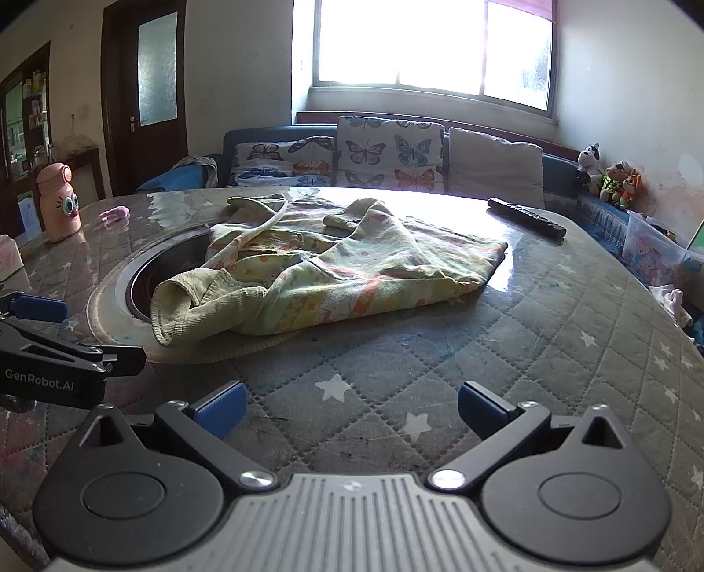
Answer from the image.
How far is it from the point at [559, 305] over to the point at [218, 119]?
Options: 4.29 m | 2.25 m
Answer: 2.25 m
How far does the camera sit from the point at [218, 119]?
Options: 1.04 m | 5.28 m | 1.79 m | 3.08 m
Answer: 1.79 m
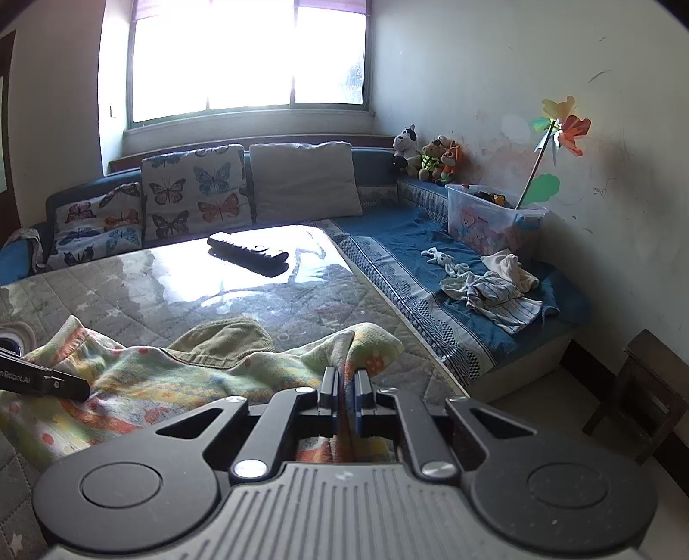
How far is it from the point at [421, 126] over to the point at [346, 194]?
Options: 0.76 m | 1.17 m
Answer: 0.76 m
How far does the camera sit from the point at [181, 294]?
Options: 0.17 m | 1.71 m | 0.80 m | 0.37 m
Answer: 0.37 m
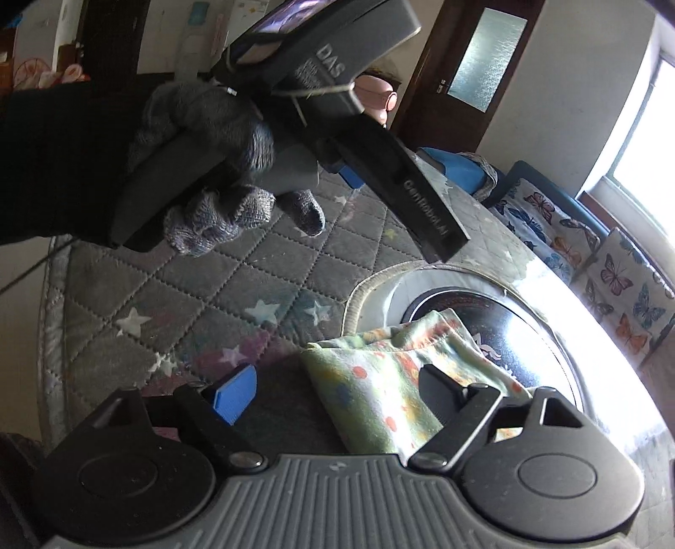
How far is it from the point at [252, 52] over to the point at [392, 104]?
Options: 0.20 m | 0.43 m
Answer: 0.43 m
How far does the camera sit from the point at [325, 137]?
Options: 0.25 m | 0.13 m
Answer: 0.13 m
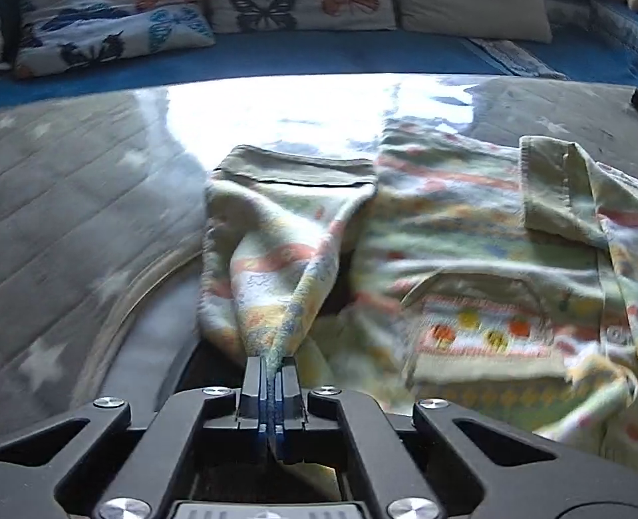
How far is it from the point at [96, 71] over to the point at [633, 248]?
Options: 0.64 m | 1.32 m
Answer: 1.32 m
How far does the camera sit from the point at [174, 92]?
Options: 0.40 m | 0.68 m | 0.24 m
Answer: 0.40 m
